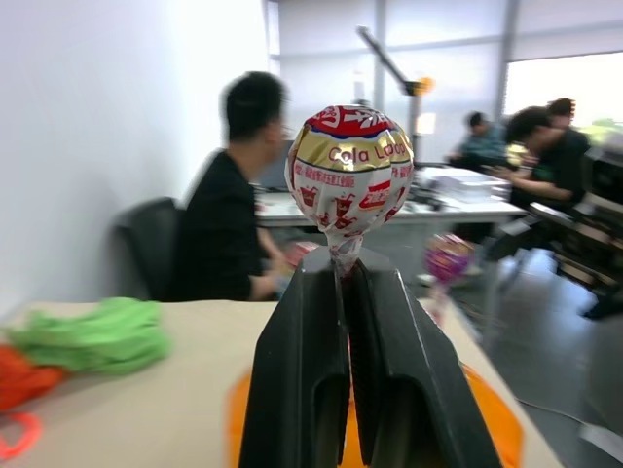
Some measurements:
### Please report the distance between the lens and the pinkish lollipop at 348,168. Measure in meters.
0.077m.

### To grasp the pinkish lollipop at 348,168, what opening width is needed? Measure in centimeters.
2.7cm.

